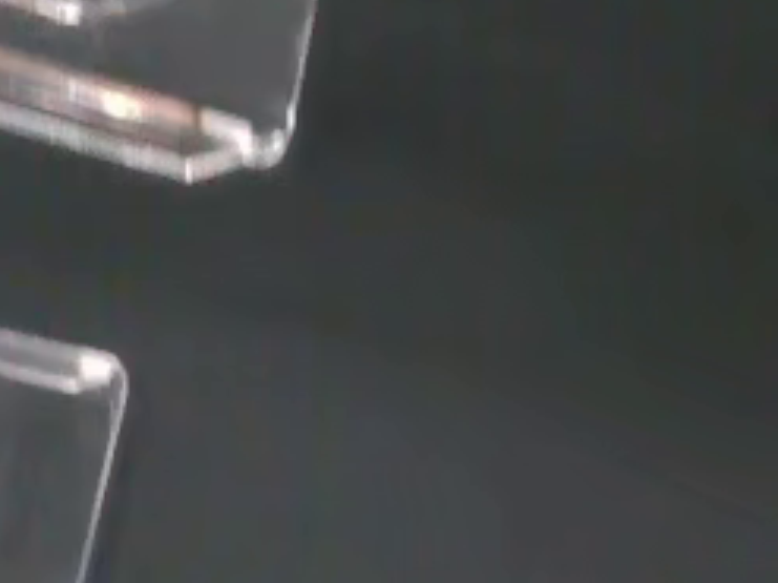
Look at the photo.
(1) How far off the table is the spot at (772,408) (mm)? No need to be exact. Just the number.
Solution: 0
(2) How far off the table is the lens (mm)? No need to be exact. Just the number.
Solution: 395
